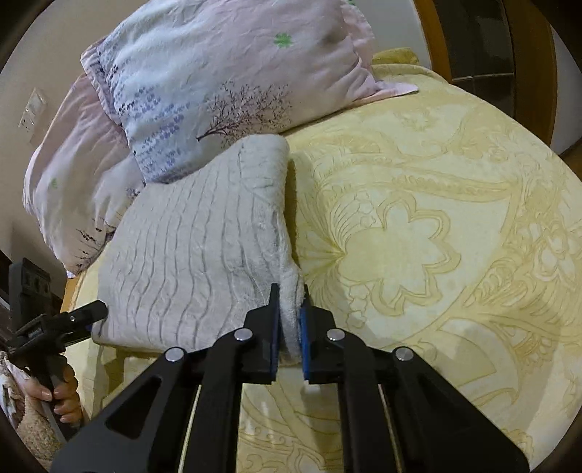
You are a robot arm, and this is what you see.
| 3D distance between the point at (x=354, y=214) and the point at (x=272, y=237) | 7.2 centimeters |
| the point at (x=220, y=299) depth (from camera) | 11.5 centimeters |
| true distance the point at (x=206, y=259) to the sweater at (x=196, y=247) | 1.3 centimeters |
